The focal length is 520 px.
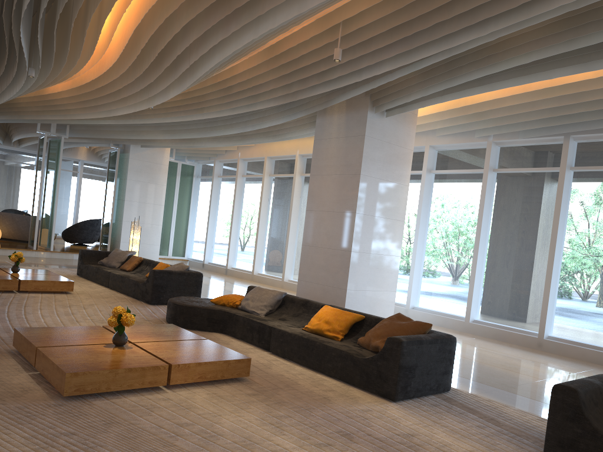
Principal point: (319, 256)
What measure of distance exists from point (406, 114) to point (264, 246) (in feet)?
22.4

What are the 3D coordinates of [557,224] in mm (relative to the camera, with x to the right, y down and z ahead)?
(3845, -510, 8423)

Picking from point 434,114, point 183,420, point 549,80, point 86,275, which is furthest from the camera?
point 86,275

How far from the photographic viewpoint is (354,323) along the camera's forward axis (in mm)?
6010

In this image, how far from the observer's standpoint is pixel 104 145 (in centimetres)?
1639

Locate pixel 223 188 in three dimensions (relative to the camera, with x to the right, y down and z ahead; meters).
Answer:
(-3.04, -2.13, 16.49)

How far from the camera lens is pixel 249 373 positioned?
5068 millimetres

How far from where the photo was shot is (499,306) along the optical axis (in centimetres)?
932

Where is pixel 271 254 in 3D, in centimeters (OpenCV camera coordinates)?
(-134, -4, 1442)

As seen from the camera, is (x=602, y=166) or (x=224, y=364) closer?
(x=224, y=364)

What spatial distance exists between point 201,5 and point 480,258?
6.32 m

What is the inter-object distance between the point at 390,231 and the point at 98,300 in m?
4.91

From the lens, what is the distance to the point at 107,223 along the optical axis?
15911mm

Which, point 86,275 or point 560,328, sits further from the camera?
point 86,275

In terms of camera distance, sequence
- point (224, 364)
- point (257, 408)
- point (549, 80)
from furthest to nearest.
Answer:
point (549, 80) > point (224, 364) > point (257, 408)

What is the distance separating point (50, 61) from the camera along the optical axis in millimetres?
8856

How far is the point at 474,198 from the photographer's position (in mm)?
9828

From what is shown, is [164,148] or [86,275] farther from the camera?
[164,148]

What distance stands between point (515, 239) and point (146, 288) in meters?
6.35

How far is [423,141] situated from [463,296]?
3204 mm

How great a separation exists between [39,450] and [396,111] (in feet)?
22.8

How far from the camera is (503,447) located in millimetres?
3855

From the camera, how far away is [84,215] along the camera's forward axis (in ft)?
72.6
